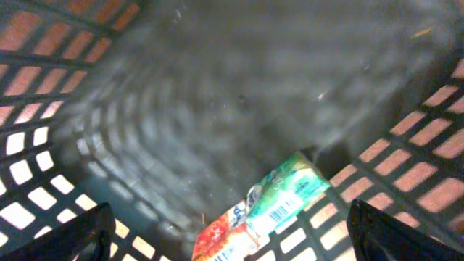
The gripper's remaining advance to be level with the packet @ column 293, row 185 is 8.7 cm.
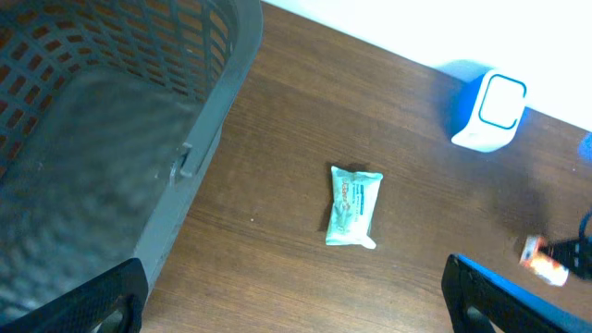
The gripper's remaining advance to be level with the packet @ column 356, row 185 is 35.8 cm.
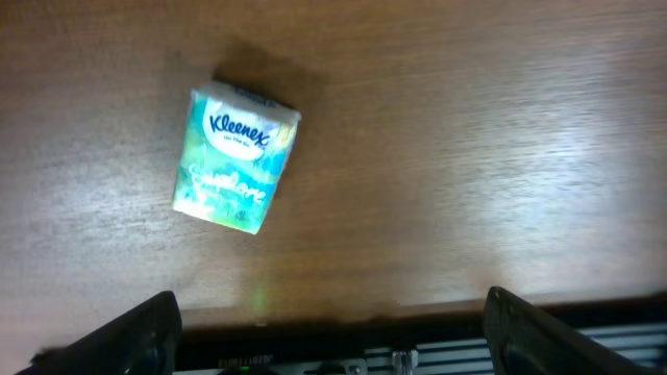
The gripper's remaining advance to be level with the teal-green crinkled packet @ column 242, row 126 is 8.5 cm.
